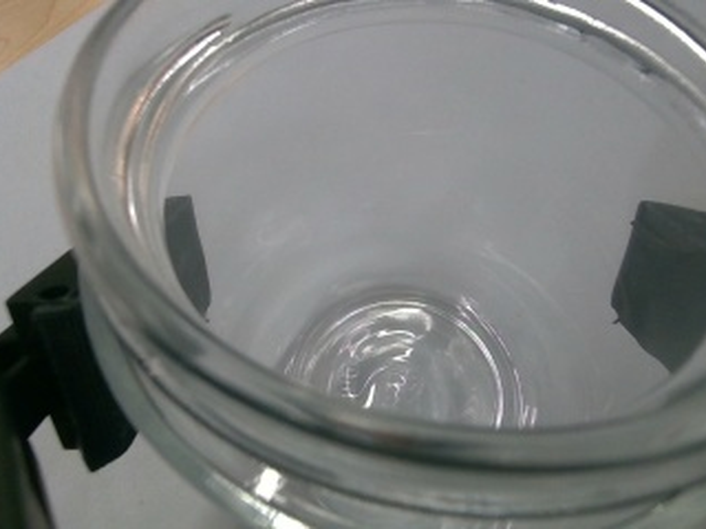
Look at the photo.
How far from the camera would you say the spot at pixel (x=49, y=201) is in m?
Answer:
0.185 metres
Guess how far the spot at pixel (x=157, y=481) is from the lens. Give it in m.
Answer:
0.133 metres
Is the spot at pixel (x=54, y=217) at less than 0.29 metres from the camera? (yes/no)
Answer:
yes
Based on this photo, what's the distance between the spot at pixel (x=151, y=461) and the spot at pixel (x=144, y=508) in m?
Answer:
0.012 metres
Checking: how far is the spot at pixel (x=144, y=508) from my camera right now in m?
Answer:
0.129 metres
